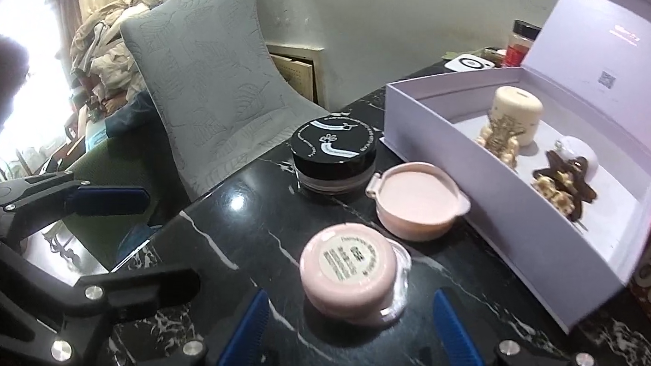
Q: Starting from the middle of the photo, should the arm slide left or right to touch the cream cylinder @ (516, 113)?
A: right
Q: If every pixel's x is replaced by image width minus x, does the cream cylinder @ (516, 113) then sit to the left or right of the pink jar @ (348, 271)?
A: left
Q: To get the gold hair clip @ (500, 140) more centred, should the arm rotate the camera a bit right?
A: yes
Q: If the robot visits the gold hair clip @ (500, 140) first and then the pink jar @ (348, 271), which way does it travel between them, left or right?
A: left
